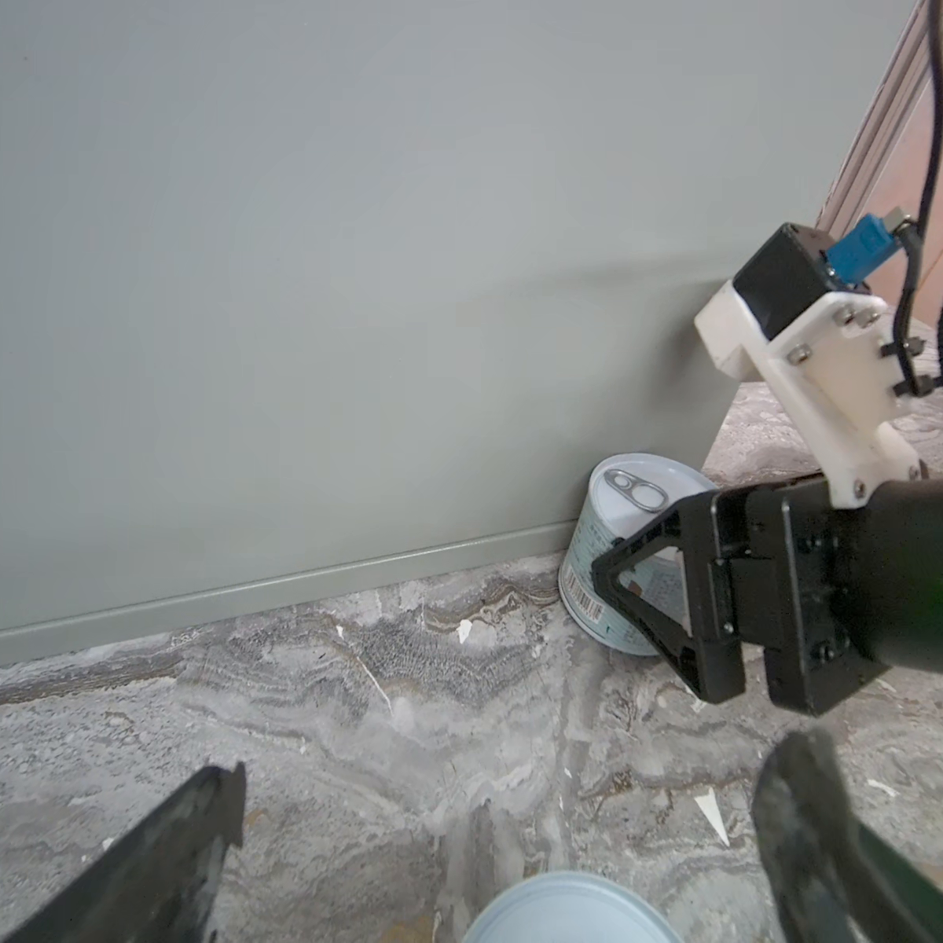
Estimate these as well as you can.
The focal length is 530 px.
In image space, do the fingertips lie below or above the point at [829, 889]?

Above.

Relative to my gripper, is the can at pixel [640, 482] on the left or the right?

Right.

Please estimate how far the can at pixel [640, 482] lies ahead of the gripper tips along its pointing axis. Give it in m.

0.178 m.

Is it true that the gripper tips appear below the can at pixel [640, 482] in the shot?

Yes.

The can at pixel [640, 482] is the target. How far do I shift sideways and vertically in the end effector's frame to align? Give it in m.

Right 0.079 m, down 0.032 m.

